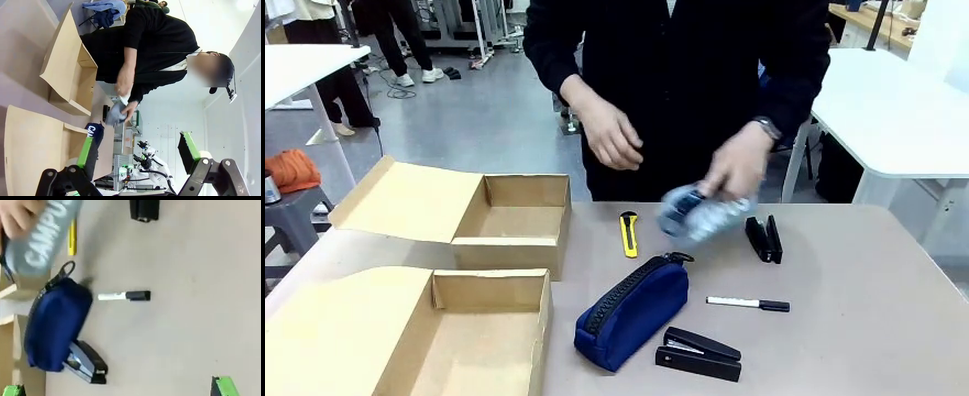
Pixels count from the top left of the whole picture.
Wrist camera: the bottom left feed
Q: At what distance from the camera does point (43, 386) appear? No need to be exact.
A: 758 mm
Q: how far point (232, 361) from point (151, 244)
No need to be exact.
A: 226 mm
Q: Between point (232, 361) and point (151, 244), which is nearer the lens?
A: point (232, 361)
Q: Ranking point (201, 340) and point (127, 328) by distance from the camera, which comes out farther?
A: point (127, 328)
